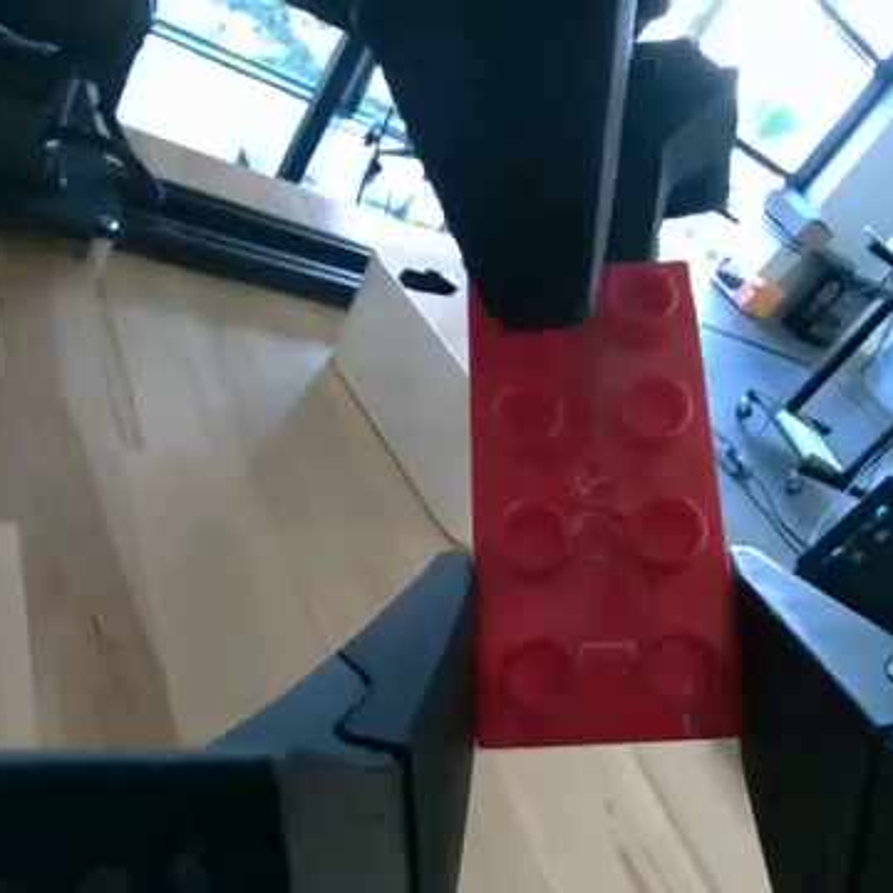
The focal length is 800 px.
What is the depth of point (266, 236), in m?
0.575
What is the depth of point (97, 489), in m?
0.343
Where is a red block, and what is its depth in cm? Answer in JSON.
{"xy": [611, 658], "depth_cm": 9.3}
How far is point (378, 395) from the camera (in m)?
0.496
